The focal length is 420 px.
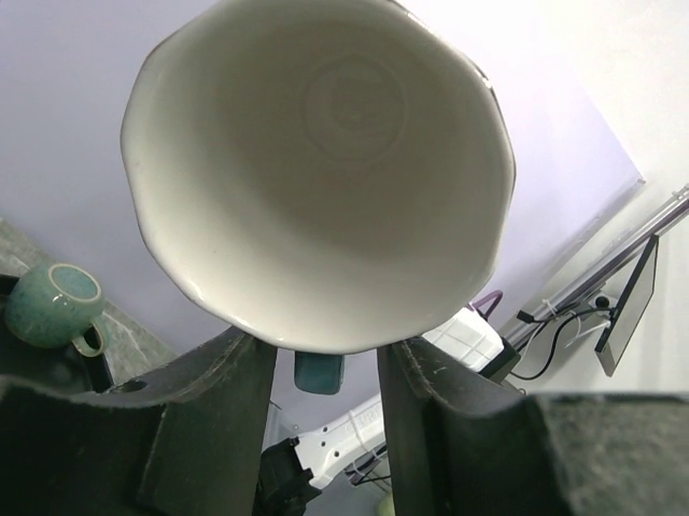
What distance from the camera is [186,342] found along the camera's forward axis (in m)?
0.817

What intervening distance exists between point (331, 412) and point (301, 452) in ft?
1.154

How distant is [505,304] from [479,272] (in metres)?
0.821

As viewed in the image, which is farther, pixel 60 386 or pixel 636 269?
pixel 636 269

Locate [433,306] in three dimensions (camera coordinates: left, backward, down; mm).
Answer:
(-22, -102, 11)

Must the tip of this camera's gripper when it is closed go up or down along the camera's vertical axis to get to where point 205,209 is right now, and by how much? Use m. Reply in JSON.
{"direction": "up", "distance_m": 0.031}

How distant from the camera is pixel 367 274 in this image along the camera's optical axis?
0.116 metres

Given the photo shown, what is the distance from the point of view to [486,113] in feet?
0.250

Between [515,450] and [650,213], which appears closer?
[515,450]

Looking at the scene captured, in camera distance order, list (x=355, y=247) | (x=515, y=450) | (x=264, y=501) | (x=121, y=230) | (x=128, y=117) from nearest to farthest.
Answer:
(x=515, y=450), (x=128, y=117), (x=355, y=247), (x=264, y=501), (x=121, y=230)

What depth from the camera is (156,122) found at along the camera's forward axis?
0.087m

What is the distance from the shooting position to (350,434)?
0.546 m

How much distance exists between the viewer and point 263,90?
107 millimetres

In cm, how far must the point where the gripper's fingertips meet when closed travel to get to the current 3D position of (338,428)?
45.3

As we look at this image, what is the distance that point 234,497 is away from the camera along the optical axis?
0.092m

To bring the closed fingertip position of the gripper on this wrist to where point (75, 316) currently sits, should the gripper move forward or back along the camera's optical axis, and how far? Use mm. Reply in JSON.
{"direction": "forward", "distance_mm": 403}

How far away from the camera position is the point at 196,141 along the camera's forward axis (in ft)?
0.332

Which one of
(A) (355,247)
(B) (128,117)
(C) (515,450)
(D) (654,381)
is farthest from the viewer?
(D) (654,381)

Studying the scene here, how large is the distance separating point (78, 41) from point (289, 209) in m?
0.744

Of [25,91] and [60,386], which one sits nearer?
[60,386]

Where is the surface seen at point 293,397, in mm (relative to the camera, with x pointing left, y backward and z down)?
(103, -876, 284)

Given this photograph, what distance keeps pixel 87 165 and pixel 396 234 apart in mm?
760

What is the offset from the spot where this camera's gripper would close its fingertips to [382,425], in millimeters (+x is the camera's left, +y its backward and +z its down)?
(-58, -401, 198)

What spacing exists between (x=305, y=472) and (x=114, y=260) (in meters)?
0.510

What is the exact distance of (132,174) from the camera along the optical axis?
89 mm

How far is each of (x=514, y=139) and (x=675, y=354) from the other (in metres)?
0.649

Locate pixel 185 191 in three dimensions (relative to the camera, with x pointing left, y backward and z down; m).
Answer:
(0.038, -0.102, -0.017)
